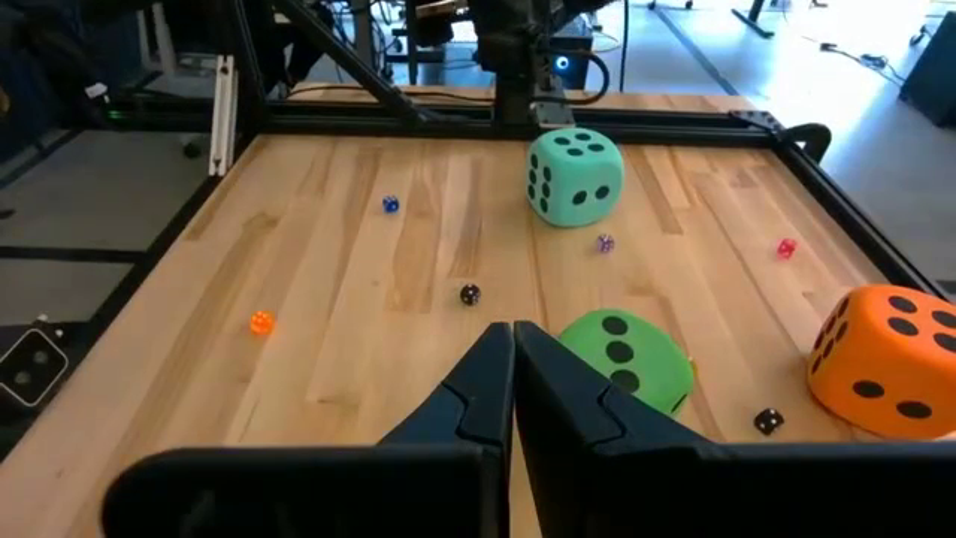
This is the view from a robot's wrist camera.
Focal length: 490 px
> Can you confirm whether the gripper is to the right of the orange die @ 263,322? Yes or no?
Yes
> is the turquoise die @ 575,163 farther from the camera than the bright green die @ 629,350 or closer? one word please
Farther
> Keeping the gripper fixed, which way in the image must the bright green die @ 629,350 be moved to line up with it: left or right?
Left
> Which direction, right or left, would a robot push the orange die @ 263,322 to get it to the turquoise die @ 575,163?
Right
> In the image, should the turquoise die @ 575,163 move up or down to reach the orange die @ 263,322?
Down
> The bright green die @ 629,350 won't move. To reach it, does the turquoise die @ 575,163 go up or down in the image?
Down
